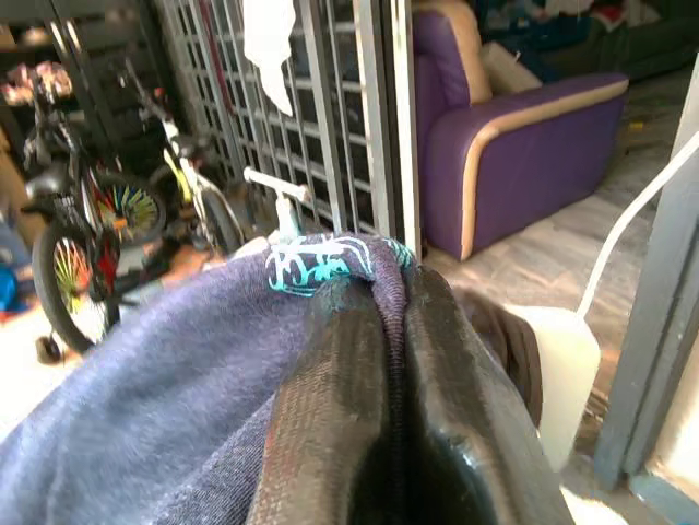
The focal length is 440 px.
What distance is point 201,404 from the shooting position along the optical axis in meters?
0.107

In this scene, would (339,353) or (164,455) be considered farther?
(164,455)

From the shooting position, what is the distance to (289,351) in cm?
10.2

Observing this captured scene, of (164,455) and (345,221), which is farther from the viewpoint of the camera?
(345,221)

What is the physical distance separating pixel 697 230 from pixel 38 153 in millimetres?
1633

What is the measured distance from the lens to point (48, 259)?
118.8 centimetres

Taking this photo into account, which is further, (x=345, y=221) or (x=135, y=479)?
(x=345, y=221)

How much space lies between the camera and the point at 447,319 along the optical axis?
0.070 meters

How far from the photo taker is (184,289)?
0.392 feet

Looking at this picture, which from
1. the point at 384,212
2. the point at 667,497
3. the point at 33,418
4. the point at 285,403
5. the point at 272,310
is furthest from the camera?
the point at 384,212

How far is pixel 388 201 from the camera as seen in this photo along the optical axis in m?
1.159

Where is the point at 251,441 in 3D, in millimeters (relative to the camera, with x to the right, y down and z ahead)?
(-17, 31, 76)

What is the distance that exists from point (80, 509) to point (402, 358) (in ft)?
0.337

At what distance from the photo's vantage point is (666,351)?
653mm

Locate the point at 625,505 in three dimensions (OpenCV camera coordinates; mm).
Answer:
(509, 458, 816)

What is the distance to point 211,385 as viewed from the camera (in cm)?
10.8

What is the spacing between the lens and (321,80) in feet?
3.701

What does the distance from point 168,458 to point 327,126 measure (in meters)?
1.152

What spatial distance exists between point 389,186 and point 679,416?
0.754 m

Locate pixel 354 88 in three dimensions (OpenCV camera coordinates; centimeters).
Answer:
(1.3, -42.4, 110.9)

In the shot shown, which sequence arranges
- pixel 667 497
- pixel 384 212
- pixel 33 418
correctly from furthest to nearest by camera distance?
pixel 384 212 → pixel 667 497 → pixel 33 418

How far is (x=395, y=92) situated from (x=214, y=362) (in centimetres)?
109.9

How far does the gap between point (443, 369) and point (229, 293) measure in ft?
0.218
